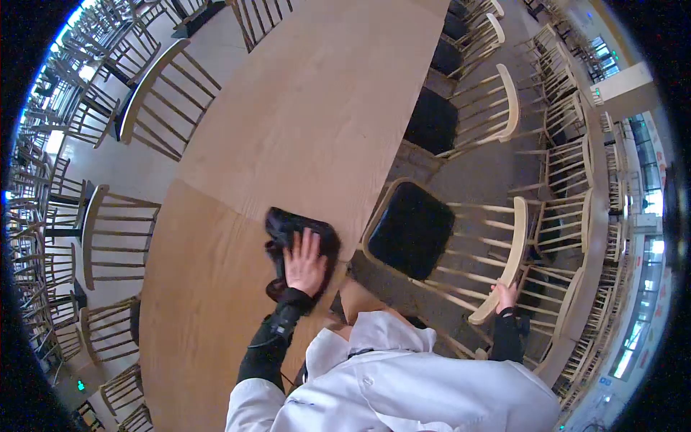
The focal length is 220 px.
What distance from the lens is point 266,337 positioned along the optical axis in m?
0.356

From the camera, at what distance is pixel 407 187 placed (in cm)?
95.8

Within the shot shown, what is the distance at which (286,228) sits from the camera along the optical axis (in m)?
0.565

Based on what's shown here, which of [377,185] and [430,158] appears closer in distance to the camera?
[377,185]

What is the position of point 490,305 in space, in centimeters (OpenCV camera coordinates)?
(45.0, 27.1, 53.2)

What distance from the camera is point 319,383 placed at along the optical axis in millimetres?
249

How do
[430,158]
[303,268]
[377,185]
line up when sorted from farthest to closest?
1. [430,158]
2. [377,185]
3. [303,268]

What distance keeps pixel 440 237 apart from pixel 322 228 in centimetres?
62.4

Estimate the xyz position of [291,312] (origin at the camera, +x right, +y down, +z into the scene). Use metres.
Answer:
(-0.110, 0.197, 0.421)

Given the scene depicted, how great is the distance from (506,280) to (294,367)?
0.713 m

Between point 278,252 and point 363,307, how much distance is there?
0.420 meters

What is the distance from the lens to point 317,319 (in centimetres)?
57.5

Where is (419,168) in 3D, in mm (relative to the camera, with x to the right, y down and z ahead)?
(352, -231, 977)

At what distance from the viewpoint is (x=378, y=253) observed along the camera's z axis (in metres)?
0.939

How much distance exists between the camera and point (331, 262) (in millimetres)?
574

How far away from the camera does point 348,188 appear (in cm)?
59.1

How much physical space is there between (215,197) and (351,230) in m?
0.397

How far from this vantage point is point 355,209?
1.928 ft

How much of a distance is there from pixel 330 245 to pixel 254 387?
394 mm

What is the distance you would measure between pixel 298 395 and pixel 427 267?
0.832 m

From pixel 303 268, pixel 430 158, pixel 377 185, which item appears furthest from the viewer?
pixel 430 158

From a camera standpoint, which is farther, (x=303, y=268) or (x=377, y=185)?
(x=377, y=185)
